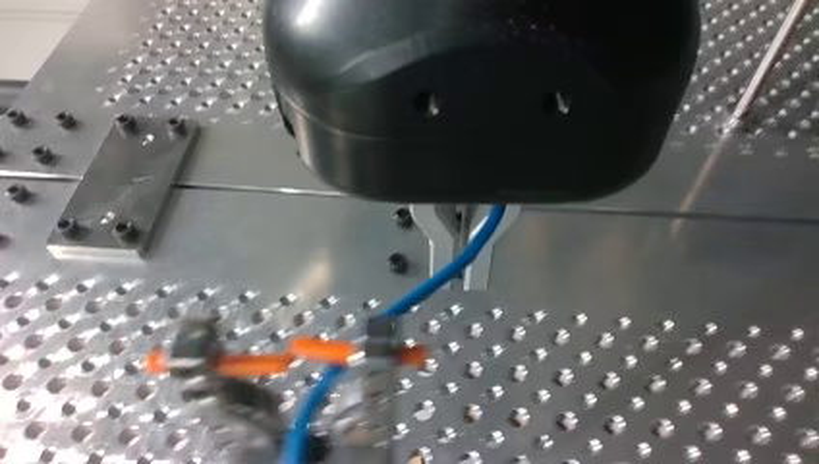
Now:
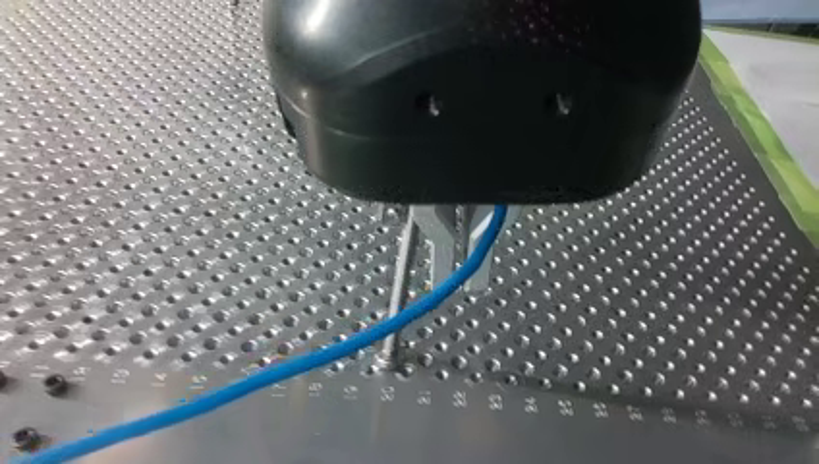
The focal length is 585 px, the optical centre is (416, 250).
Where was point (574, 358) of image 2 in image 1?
out of view
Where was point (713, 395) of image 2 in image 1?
out of view
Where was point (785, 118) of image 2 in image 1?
out of view
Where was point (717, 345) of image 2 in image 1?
out of view
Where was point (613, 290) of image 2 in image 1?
out of view
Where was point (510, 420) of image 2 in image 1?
out of view
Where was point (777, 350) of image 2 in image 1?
out of view
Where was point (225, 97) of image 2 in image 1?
out of view
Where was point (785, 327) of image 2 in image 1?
out of view
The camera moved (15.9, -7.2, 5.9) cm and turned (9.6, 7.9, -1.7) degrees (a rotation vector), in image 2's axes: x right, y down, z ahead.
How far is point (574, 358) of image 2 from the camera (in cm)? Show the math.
Same point in image 1: out of view, so can't triangulate
Depth ≈ 35.5 cm
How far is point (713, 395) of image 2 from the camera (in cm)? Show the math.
Same point in image 1: out of view, so can't triangulate
Depth ≈ 34.7 cm
